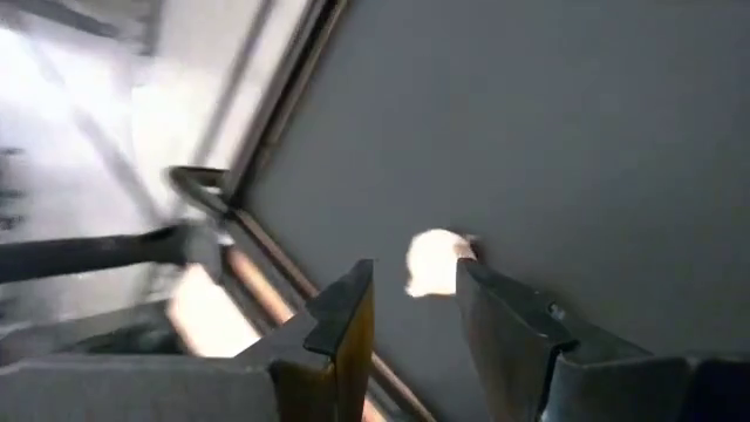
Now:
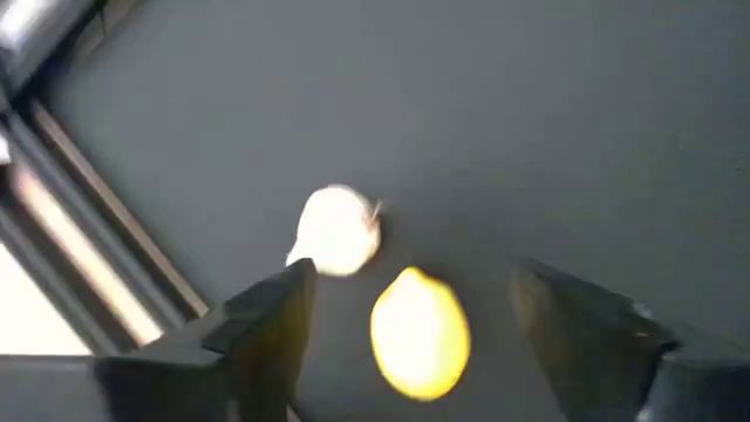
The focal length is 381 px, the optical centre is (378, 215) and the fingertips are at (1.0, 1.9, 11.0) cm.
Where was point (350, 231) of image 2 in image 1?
[446, 262]
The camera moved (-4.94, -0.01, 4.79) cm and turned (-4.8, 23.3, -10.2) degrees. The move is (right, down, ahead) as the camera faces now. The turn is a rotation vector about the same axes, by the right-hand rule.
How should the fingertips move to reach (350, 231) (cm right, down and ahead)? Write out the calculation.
In image 1: (446, 262)
Lens distortion: small
With the camera's turn undone = (446, 262) rotated by (4.8, -23.3, 10.2) degrees = (283, 227)
Parallax in x = 283 - 350 = -67 px
Pixels from centre = 283 - 378 = -95 px
Depth = (focal length * move right - pixels from centre * move ahead) / parallax = (381 * (-4.94) - (-95) * 4.79) / (-67) = (-1882.14 - (-455.05)) / (-67) = -1427.09 / (-67) = 21.3 cm
Right of the camera = (x - centre x) * depth / focal length = (350 - 378) * 21.3 / 381 = -1.6 cm
Down from the camera = (y - centre y) * depth / focal length = (231 - 215) * 21.3 / 381 = 0.9 cm
Offset = (right, down, depth) - fingertips = (-1.6, 0.9, 21.3) - (1.0, 1.9, 11.0) = (-2.6, -1.0, 10.3) cm
If I closed now, would that point be between the fingertips? no
